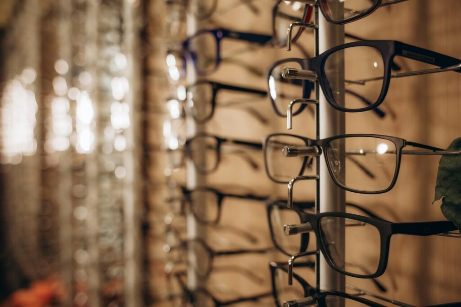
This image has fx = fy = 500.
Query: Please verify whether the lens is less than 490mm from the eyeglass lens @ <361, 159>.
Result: Yes
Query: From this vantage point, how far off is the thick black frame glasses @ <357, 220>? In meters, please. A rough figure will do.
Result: 0.32m
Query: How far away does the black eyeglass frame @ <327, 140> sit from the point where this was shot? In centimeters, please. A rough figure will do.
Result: 34cm
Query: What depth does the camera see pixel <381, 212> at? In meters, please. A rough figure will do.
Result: 0.40m
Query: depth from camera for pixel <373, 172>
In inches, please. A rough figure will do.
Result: 13in
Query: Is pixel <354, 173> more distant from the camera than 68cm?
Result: No
